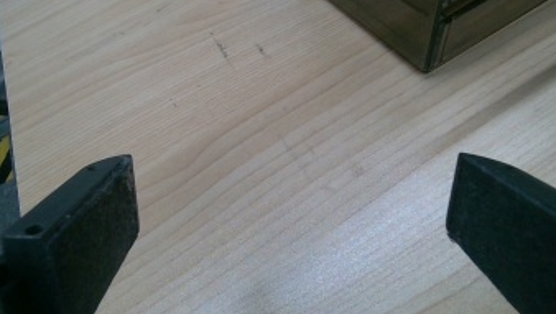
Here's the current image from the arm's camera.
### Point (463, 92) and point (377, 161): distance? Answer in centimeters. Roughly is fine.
6 centimetres.

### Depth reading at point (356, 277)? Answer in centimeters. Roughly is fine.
15 centimetres.

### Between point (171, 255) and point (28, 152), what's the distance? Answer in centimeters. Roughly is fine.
13 centimetres.

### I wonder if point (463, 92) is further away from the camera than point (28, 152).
No.

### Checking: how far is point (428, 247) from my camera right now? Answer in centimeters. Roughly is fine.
15 centimetres.

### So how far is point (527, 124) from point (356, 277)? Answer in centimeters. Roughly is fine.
10 centimetres.

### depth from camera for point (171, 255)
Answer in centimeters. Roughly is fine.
16 centimetres.

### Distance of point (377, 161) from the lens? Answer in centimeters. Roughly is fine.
17 centimetres.

